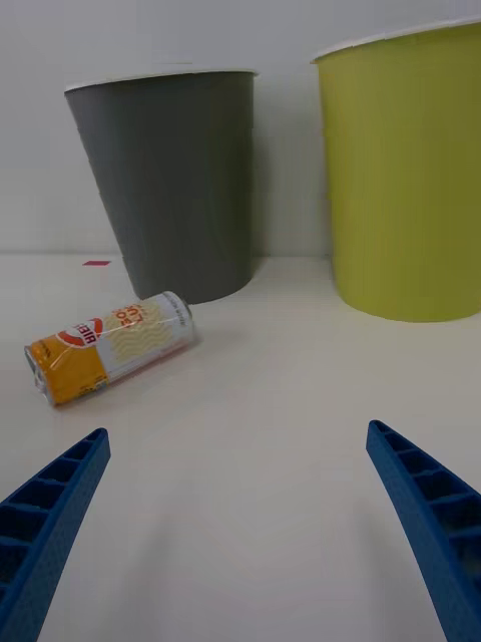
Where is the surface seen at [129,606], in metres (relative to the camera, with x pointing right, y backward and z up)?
(-0.050, -0.177, -0.130)

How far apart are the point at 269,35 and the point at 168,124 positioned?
7.61 inches

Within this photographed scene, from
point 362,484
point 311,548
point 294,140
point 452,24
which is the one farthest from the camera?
point 294,140

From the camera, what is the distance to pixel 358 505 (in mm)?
211

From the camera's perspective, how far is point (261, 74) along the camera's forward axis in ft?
1.51

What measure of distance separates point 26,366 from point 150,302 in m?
0.14

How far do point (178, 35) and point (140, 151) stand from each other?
0.20 meters

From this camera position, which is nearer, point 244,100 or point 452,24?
point 452,24

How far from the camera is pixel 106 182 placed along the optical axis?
1.313ft

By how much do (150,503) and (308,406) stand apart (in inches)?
4.89

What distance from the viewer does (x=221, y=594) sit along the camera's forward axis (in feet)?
0.58

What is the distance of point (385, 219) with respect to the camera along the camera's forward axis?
1.102 ft

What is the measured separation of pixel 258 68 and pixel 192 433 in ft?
1.39

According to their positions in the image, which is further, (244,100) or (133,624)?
(244,100)

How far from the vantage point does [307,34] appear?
1.407 ft

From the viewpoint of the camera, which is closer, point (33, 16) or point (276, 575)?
point (276, 575)

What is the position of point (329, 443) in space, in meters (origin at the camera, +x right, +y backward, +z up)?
(0.058, -0.251, -0.078)

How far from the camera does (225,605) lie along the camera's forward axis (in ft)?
0.57

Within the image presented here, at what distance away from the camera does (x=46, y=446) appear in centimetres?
27.3

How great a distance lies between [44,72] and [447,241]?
555 millimetres

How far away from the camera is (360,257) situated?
37.3cm

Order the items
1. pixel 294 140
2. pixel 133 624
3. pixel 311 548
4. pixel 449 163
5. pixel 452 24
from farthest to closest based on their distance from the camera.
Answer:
1. pixel 294 140
2. pixel 449 163
3. pixel 452 24
4. pixel 311 548
5. pixel 133 624

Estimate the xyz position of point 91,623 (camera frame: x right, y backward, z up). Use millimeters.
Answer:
(-65, -173, -134)
